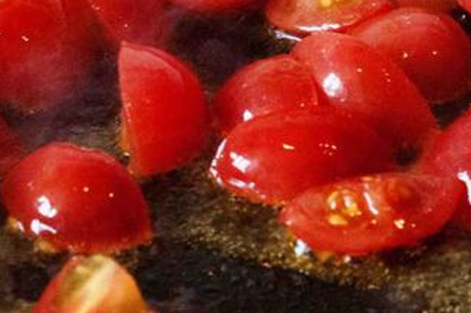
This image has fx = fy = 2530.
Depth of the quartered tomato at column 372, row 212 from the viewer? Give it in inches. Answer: 18.8
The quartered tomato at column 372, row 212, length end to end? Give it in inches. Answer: 1.3
